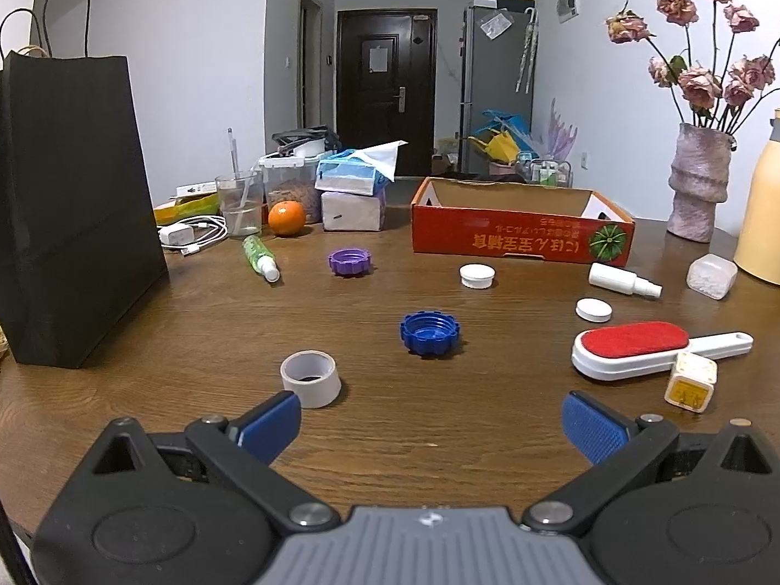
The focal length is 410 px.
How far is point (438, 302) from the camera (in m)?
0.459
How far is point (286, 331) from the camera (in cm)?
39.6
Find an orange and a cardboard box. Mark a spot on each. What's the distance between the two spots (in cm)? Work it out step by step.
Orange: pixel (286, 220), depth ≈ 63.6 cm
Cardboard box: pixel (454, 218), depth ≈ 56.3 cm
Offset across the image ≈ 26.9 cm
Depth offset = 63.6 − 56.3 = 7.3 cm
Distance = √(offset across the image² + depth offset²) = √(26.9² + 7.3²) = 27.9 cm
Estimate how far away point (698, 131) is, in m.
0.641
